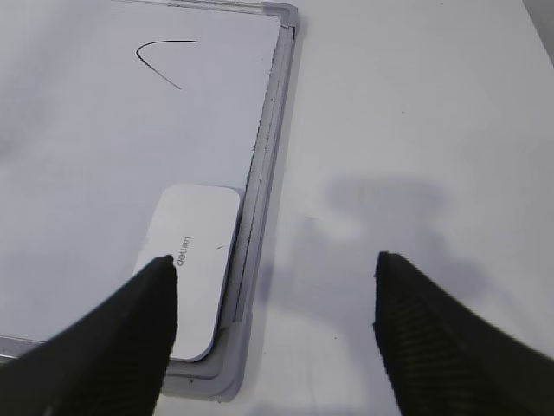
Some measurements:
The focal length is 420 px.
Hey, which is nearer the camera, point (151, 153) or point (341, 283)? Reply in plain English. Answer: When point (151, 153) and point (341, 283) are compared by distance to the camera, the closer is point (341, 283).
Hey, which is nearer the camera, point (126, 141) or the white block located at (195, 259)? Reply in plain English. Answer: When point (126, 141) and the white block located at (195, 259) are compared by distance to the camera, the closer is the white block located at (195, 259).
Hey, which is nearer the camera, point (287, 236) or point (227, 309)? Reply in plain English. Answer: When point (287, 236) and point (227, 309) are compared by distance to the camera, the closer is point (227, 309).
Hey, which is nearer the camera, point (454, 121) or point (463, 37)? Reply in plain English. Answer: When point (454, 121) and point (463, 37) are compared by distance to the camera, the closer is point (454, 121).
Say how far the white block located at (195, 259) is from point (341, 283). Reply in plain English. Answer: Going straight from the white block located at (195, 259) to point (341, 283) covers 11.6 centimetres.
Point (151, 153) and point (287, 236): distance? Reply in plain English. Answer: The distance from point (151, 153) to point (287, 236) is 14.8 centimetres.
